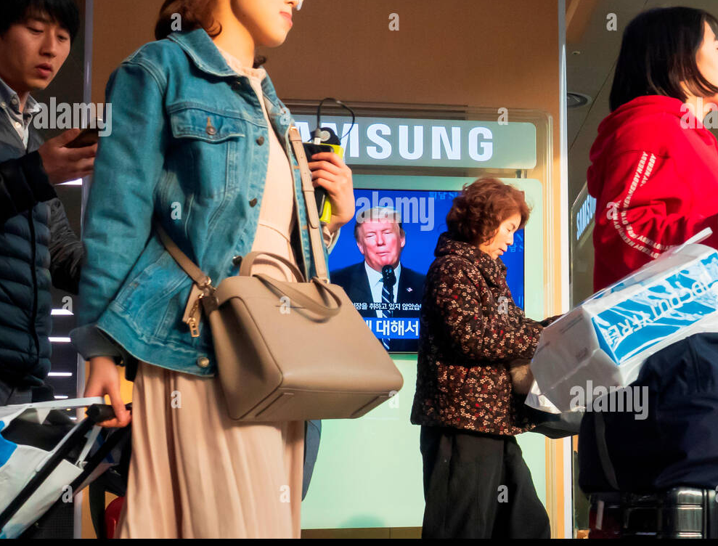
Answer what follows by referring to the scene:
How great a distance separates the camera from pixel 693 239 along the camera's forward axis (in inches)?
89.1

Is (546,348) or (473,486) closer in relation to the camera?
(546,348)

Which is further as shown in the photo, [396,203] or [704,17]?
[396,203]

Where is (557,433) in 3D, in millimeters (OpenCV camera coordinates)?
(647, 521, 3239)

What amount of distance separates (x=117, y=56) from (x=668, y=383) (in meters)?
3.77

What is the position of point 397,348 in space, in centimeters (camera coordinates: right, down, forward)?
(19, 37, 498)

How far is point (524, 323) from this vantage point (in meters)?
3.25

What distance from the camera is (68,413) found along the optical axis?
212cm

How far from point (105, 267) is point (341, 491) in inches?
131

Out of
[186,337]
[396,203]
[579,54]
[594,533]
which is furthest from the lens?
[579,54]

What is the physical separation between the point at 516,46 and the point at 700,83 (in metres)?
2.86

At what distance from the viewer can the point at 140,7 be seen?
5.17 meters

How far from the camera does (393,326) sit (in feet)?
16.5

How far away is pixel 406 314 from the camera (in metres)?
5.03

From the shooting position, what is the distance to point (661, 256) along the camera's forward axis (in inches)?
90.3

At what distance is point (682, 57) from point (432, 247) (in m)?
2.61

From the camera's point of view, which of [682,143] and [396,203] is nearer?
[682,143]

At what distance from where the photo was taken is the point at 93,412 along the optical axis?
1832 millimetres

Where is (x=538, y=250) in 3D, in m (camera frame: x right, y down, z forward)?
(0.94, -0.12, 5.19)

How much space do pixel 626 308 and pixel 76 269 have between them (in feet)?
4.76

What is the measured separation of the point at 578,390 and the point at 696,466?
313 mm

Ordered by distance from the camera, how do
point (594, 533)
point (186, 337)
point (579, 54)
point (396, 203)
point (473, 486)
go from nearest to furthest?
point (186, 337) → point (594, 533) → point (473, 486) → point (396, 203) → point (579, 54)

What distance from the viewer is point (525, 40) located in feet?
17.6
